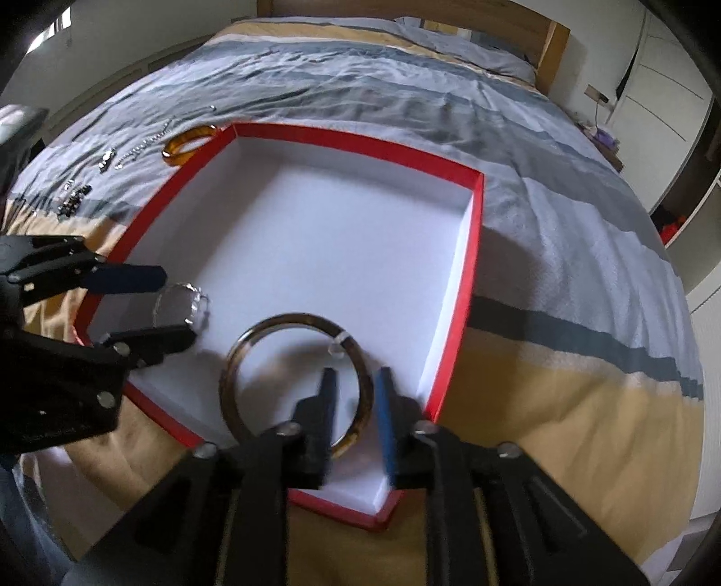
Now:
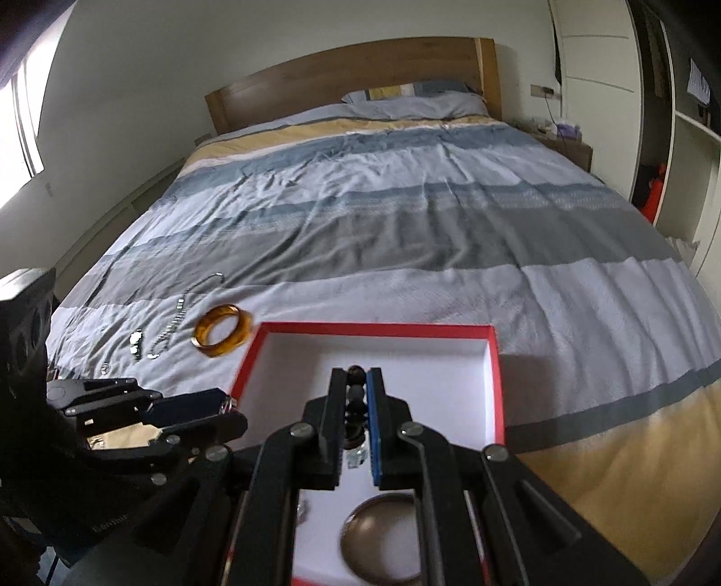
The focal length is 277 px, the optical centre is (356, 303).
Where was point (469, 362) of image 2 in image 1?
[446, 214]
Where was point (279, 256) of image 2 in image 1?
[278, 100]
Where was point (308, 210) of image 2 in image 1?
[323, 80]
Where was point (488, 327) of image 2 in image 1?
[477, 174]
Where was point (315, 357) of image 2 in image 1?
[277, 167]
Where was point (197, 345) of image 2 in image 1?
[166, 155]
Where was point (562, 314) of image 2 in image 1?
[554, 227]
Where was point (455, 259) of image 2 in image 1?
[456, 142]
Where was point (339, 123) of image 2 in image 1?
[382, 36]
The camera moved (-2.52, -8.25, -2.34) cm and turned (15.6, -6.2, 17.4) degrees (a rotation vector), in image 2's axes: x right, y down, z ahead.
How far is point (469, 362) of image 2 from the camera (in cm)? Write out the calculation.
Same point in image 1: (446, 214)
Lens distortion: too large to triangulate
Depth ~ 21.5 cm
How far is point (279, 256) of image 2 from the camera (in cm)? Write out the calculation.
Same point in image 1: (278, 100)
Lens distortion: too large to triangulate
Depth ~ 39.6 cm
